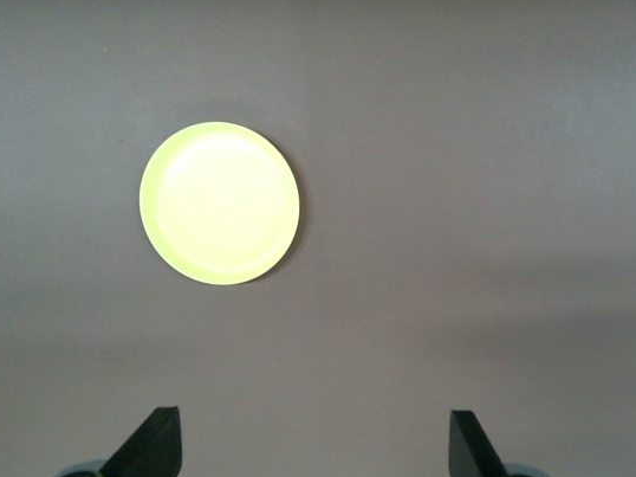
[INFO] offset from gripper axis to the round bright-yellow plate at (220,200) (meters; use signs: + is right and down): -0.14, -0.08
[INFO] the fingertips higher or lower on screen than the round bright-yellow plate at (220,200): lower
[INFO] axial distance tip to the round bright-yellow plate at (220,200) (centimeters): 38
